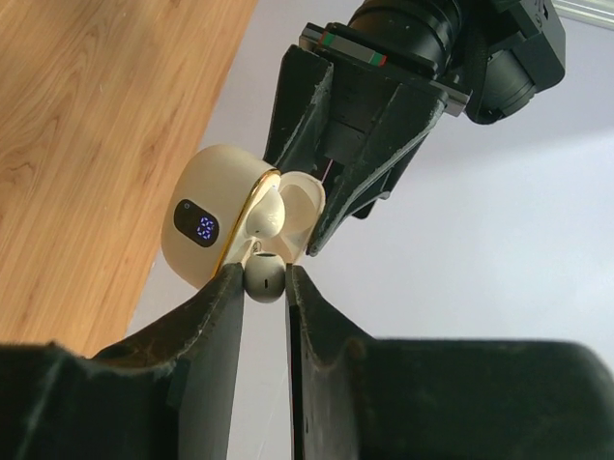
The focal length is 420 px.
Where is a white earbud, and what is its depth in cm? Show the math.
Pixel: (265, 274)
Edge pixels: (263, 303), (265, 252)
Span in the image = sqrt((265 - 263)^2 + (303 - 252)^2) = 51 px
Real span: about 1.7 cm
Distance = focal length * real span / span in the image = 420 * 1.7 / 51 = 14.0 cm
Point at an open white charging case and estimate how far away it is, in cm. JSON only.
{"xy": [199, 222], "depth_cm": 13.8}
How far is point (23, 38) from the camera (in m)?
0.252
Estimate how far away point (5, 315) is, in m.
0.320
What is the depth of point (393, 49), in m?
0.178
